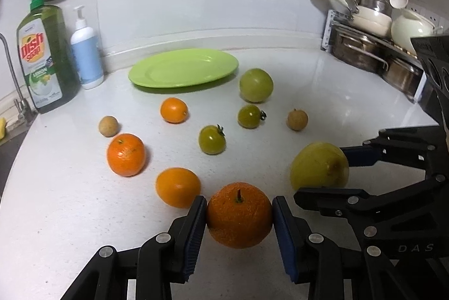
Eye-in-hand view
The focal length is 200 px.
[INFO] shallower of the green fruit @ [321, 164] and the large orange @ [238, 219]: the large orange
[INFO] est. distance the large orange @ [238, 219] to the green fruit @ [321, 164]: 70 mm
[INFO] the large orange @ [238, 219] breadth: 37 mm
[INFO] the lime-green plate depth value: 382 mm
